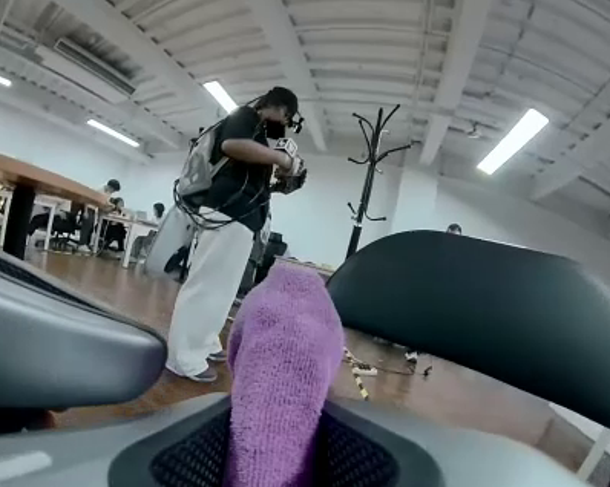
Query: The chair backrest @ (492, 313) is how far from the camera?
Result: 0.222 meters
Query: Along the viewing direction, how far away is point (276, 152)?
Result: 1.014 meters
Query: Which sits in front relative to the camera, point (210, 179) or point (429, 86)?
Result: point (210, 179)
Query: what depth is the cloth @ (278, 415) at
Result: 0.063 meters
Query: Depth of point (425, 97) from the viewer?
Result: 2.369 meters
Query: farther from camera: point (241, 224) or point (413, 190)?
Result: point (413, 190)
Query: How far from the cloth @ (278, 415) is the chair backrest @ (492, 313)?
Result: 0.277 meters
